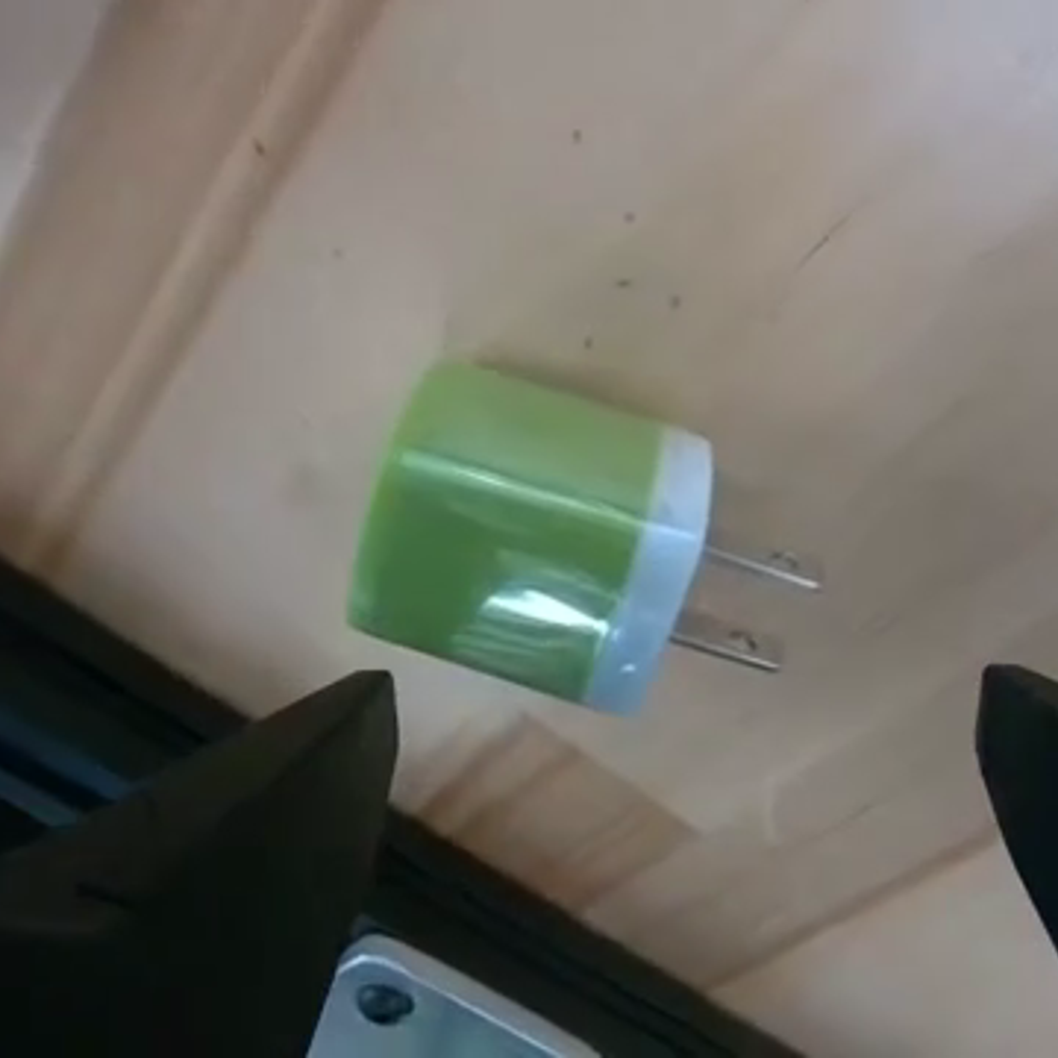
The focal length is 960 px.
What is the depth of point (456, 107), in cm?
10.0
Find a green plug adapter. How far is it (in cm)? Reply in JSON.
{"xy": [539, 542], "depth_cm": 9.7}
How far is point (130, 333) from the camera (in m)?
0.118
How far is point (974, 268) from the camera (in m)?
0.103
